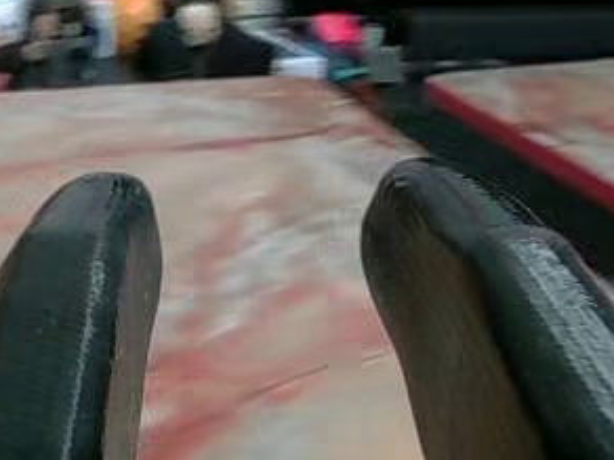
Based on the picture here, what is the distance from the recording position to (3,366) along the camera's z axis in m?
0.062

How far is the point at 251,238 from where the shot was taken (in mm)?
484

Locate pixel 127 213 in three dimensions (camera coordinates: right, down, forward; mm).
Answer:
(-18, -2, 85)

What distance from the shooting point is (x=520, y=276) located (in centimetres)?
7.3

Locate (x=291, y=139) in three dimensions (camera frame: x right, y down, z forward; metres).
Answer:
(-0.012, -0.067, 0.635)

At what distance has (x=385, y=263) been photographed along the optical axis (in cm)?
10.3

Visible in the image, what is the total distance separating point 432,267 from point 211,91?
2.215 feet

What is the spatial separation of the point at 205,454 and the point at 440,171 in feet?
0.829

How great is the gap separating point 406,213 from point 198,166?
19.20 inches

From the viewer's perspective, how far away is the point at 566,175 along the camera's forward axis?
64.9cm

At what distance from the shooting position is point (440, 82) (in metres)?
0.824

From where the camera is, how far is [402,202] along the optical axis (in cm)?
9.5

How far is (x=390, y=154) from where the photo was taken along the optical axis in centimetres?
62.4

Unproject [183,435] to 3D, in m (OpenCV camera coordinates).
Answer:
(-0.048, 0.079, 0.336)

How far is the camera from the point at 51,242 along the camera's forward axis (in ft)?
0.246

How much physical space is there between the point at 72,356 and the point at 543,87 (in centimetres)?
83.2
